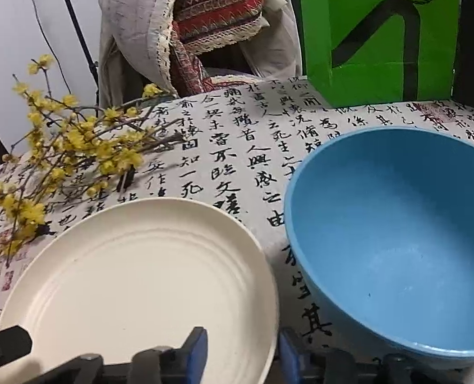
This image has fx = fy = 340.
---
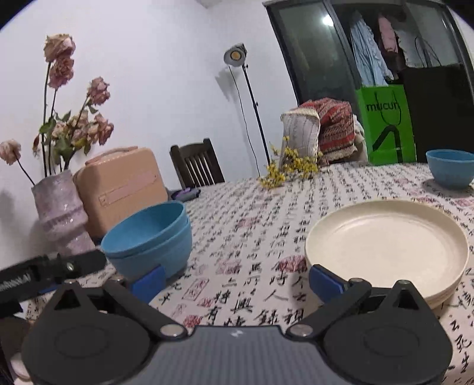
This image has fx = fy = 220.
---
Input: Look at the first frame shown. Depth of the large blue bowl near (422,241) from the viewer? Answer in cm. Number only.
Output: 20.9
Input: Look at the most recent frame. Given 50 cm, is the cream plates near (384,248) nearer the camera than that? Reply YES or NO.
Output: YES.
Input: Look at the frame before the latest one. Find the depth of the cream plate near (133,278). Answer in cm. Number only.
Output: 23.6
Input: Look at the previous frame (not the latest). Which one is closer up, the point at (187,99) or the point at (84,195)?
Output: point at (84,195)
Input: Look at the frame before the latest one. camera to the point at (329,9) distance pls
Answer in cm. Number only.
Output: 30.8
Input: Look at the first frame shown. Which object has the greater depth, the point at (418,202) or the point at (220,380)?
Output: point at (418,202)
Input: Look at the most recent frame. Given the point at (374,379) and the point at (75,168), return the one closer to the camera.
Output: point at (374,379)
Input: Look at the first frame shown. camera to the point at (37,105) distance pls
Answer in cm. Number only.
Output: 28.1
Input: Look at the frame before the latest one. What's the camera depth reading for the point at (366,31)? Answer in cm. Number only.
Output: 32.4
